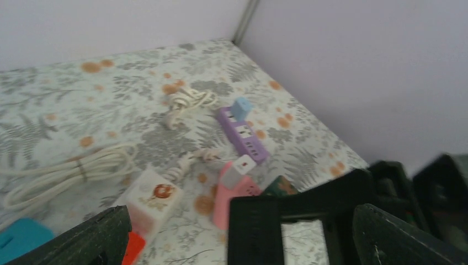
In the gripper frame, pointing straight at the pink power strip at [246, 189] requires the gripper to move down.
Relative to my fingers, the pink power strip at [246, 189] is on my right.
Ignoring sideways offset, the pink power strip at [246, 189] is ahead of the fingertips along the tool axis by 29.3 cm.
